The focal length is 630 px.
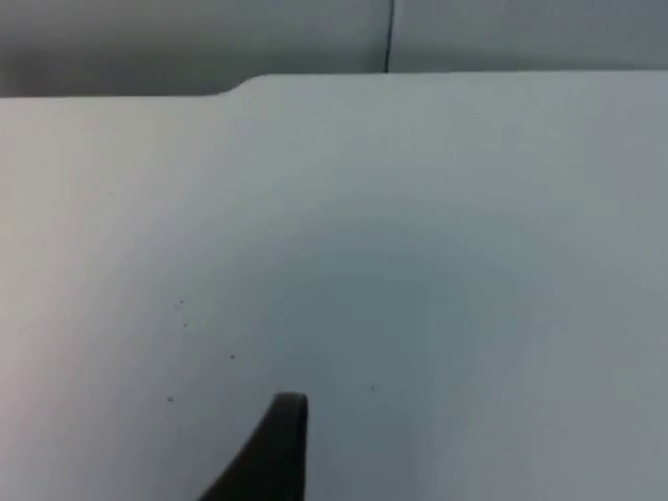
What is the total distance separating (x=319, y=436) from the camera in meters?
0.413

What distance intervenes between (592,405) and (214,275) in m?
0.284

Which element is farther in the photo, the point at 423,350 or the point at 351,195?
the point at 351,195

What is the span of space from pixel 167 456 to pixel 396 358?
0.541ft

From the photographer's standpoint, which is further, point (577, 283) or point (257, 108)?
point (257, 108)

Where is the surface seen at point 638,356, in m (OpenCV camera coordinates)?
(0.215, 0.062, 0.452)

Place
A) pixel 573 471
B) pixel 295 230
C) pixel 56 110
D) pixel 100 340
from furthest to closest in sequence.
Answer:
pixel 56 110
pixel 295 230
pixel 100 340
pixel 573 471

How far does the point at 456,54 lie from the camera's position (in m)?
0.657

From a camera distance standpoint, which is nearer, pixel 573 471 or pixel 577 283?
pixel 573 471

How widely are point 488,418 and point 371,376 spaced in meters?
0.082

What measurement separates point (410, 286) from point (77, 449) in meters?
0.255

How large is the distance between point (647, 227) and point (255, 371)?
338mm

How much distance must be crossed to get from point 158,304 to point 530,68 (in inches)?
18.05

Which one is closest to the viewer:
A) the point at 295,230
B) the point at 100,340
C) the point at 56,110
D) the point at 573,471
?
the point at 573,471

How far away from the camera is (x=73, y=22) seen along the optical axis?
24.28 inches

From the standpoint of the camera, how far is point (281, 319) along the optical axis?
1.523 feet

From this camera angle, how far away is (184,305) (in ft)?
1.543

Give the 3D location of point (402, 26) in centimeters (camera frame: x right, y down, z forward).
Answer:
(6.9, -23.9, 63.1)

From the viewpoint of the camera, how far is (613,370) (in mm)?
446

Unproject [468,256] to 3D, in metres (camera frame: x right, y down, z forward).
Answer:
(0.107, -0.010, 0.502)

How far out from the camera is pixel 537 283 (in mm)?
488

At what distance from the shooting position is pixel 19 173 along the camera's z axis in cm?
54.3

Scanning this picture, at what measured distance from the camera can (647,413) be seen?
1.401 feet
